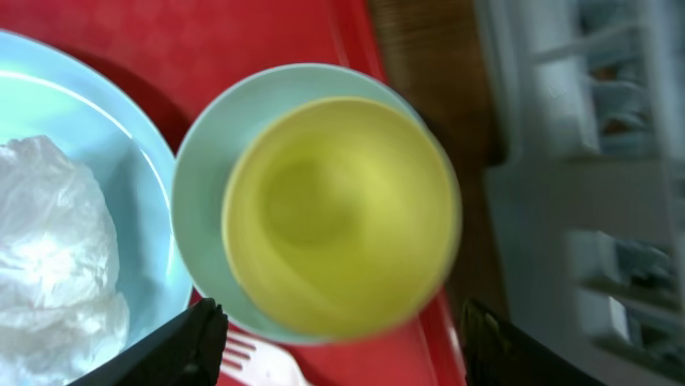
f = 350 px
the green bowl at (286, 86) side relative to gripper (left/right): left
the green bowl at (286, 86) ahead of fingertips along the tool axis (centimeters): 8.2
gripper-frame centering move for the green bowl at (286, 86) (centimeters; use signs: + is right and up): -2.4, 4.8
